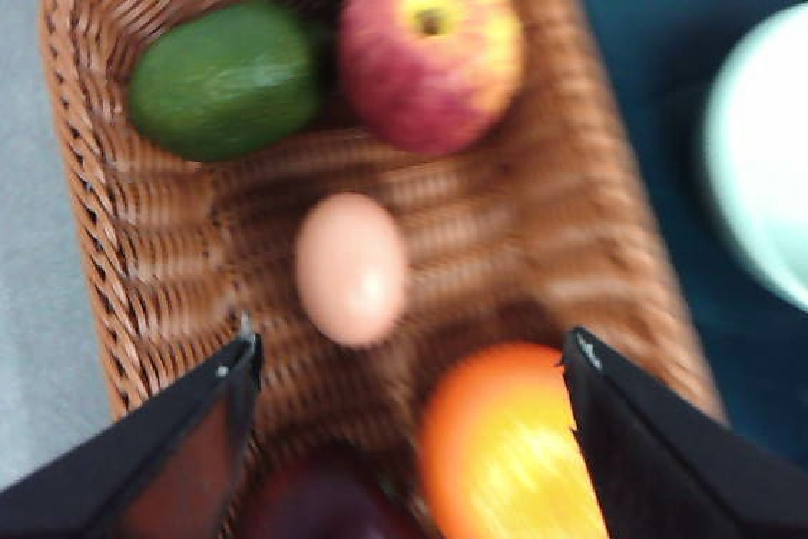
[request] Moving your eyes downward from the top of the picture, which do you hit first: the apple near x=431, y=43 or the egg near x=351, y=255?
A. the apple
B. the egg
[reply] A
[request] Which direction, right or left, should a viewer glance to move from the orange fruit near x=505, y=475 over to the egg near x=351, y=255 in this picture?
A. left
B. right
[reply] A
